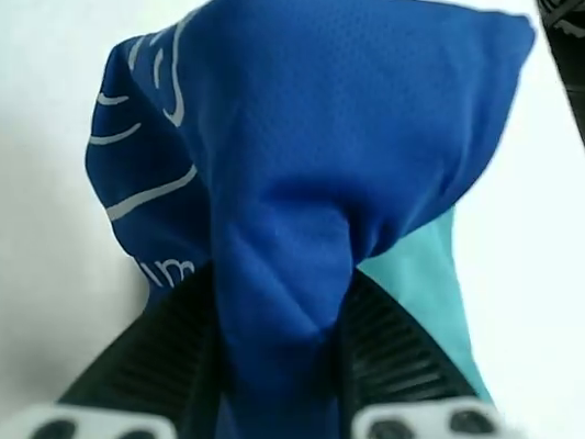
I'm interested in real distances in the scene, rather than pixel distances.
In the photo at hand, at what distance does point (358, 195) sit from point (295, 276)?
2.1 centimetres

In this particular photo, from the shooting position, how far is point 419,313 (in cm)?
23.0

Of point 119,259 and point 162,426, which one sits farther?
point 119,259

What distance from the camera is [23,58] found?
0.305m

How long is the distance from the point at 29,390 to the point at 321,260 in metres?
0.217

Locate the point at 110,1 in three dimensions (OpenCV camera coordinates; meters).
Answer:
(-0.123, -0.148, 0.335)

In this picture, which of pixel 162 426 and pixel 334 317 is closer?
pixel 162 426

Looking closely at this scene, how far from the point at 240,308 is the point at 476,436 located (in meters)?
0.049

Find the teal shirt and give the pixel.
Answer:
(424, 280)

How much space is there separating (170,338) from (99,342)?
18.7 centimetres

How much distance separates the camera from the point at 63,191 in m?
0.286

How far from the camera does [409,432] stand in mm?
75

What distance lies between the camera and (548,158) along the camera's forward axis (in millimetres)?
402

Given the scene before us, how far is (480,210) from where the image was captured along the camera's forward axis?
366 mm

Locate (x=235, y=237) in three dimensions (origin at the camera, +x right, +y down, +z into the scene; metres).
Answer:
(-0.011, 0.004, 0.097)

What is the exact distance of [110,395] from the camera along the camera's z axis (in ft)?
0.281

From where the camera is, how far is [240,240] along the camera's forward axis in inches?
3.81

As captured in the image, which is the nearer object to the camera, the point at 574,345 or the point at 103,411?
the point at 103,411
